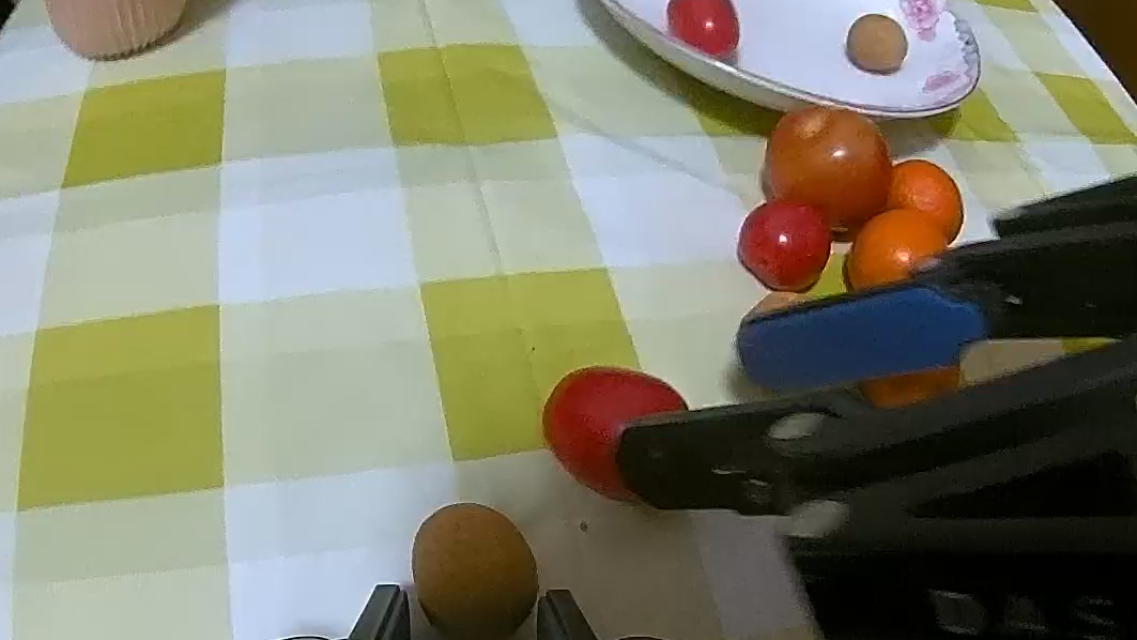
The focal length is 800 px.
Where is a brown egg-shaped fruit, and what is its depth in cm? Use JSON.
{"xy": [477, 578], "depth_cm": 15.6}
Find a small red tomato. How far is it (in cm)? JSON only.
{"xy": [786, 240], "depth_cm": 22.3}
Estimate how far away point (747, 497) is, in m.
0.13
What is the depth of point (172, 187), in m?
0.23
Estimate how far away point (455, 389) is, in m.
0.21
